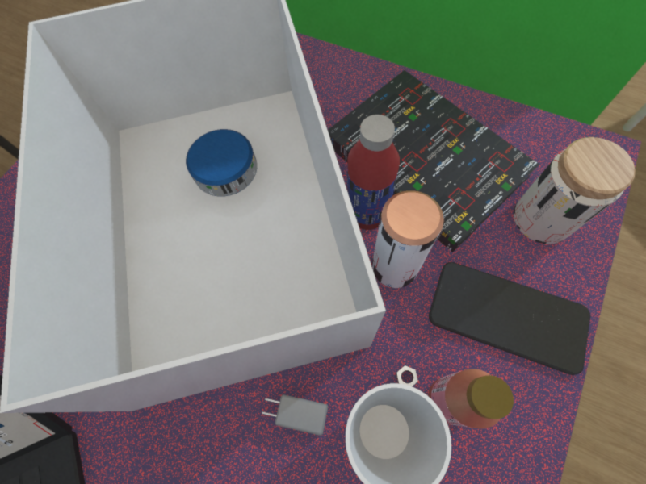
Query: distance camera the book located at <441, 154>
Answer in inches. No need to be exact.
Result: Around 19 inches.
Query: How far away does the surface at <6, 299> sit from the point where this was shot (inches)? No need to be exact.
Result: Roughly 18 inches from the viewpoint.
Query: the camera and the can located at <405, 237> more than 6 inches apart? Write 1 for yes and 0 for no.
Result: 1
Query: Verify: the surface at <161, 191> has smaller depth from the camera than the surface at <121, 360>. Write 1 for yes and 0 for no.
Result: 0
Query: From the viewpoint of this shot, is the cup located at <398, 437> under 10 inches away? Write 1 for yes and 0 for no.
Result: 0
